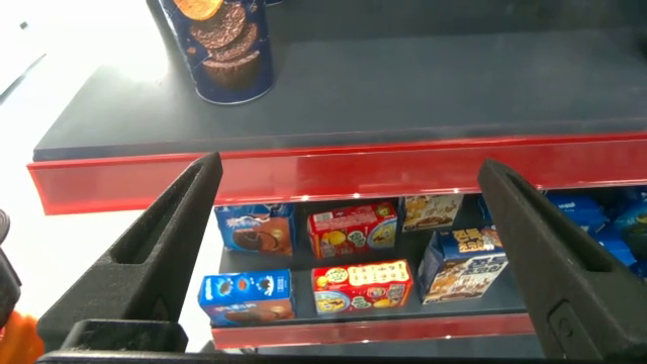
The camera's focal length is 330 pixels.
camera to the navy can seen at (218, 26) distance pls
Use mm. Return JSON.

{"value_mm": 212}

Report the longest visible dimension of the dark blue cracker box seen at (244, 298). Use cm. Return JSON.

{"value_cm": 13.2}

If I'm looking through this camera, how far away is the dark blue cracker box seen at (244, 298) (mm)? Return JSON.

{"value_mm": 469}

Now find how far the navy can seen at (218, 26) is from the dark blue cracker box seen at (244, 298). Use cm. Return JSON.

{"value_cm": 37.0}

